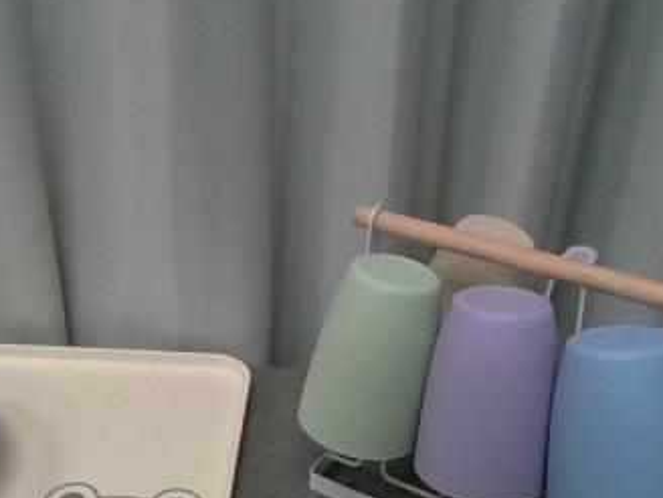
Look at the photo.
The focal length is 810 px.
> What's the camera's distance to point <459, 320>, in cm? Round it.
That's 43cm.
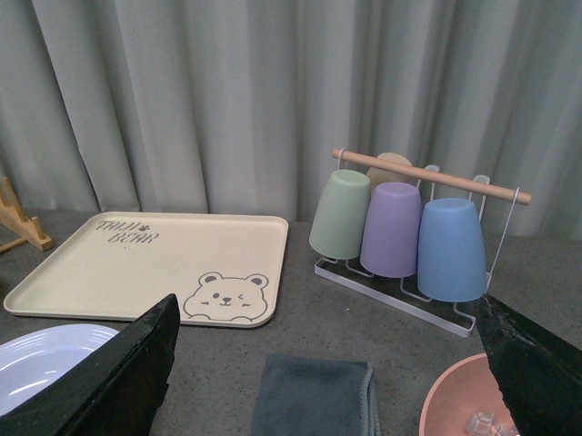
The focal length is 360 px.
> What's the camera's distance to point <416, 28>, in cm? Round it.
That's 53cm.
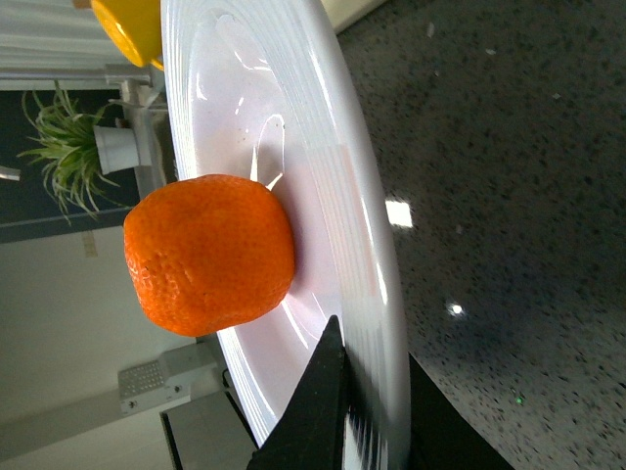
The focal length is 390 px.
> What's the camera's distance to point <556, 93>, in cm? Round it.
That's 13cm.
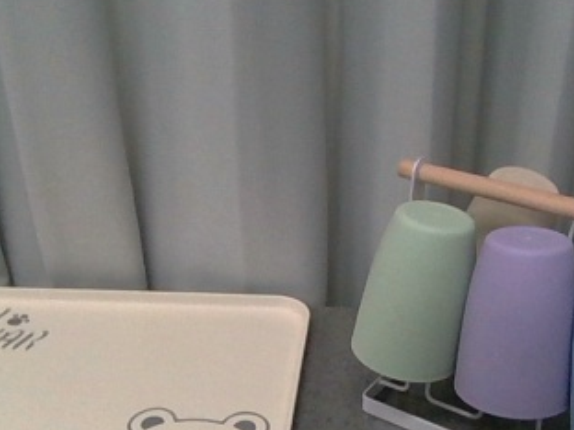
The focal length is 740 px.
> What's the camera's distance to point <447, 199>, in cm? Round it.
That's 53cm.
